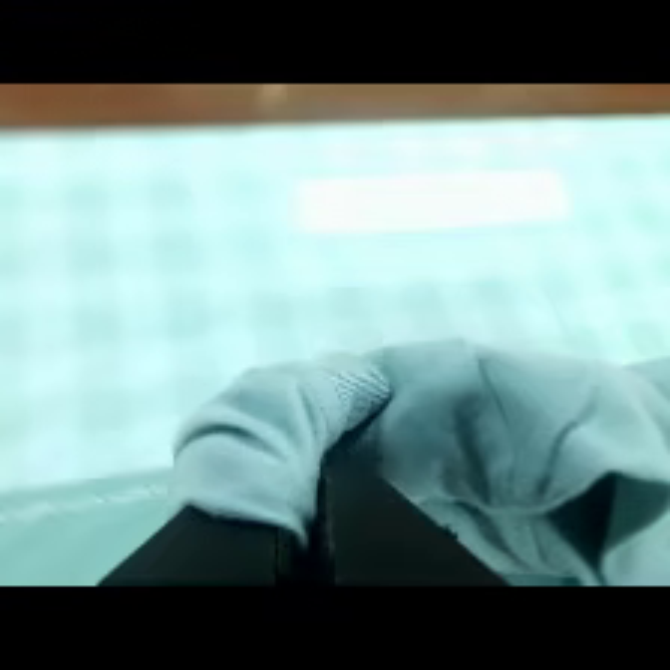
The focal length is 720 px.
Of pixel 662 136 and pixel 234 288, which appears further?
pixel 662 136

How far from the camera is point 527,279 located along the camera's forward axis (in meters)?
0.724

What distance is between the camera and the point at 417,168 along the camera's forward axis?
0.759 metres

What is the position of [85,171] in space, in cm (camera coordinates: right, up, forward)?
(-21.0, 16.2, 66.6)

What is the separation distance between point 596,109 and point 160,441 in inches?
25.81

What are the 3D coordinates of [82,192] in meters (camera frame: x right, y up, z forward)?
(-0.210, 0.141, 0.656)

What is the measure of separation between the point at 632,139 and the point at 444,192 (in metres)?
0.275

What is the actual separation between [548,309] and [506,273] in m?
0.054

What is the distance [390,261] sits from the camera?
2.298 ft

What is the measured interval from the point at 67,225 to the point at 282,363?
0.228m

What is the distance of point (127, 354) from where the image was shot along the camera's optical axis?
59.7 centimetres

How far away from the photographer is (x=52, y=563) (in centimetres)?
51.0

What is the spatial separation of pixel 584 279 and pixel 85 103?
53.0 centimetres

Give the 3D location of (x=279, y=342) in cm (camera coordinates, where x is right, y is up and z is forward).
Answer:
(-2.9, 0.4, 63.4)

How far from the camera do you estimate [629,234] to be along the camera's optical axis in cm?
78.2

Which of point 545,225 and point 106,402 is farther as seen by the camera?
point 545,225

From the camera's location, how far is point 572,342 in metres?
0.697

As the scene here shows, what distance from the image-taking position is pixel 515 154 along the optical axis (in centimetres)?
80.1

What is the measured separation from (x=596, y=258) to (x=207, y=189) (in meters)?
0.409

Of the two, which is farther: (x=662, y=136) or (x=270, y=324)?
(x=662, y=136)

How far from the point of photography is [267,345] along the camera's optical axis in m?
0.630
